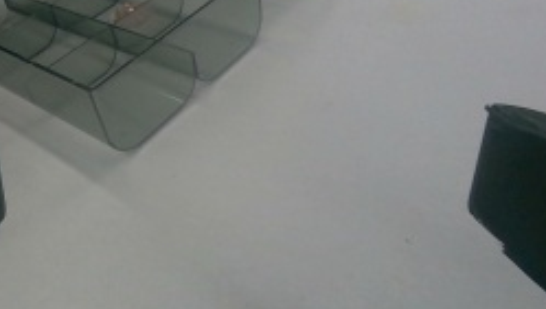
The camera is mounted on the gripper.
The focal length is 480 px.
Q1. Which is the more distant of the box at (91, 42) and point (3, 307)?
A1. The box at (91, 42) is further.

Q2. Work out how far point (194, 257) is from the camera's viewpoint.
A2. Looks like 17.9 cm.

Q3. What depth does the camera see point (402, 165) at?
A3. That's 20.7 cm.

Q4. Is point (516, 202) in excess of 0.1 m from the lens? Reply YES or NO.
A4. NO

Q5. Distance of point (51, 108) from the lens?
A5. It's 22.9 cm away.

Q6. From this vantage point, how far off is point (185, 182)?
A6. About 20.5 cm from the camera.

